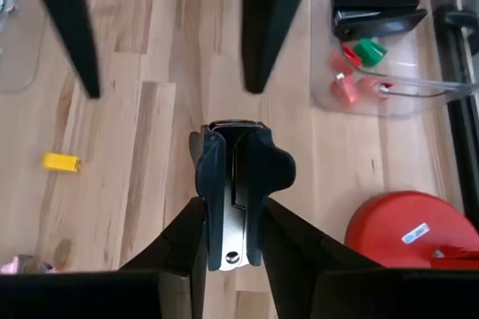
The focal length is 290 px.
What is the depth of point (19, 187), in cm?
33.9
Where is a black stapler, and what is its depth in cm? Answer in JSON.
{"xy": [365, 18], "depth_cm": 37.8}
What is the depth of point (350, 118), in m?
0.373
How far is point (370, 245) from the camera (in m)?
0.308
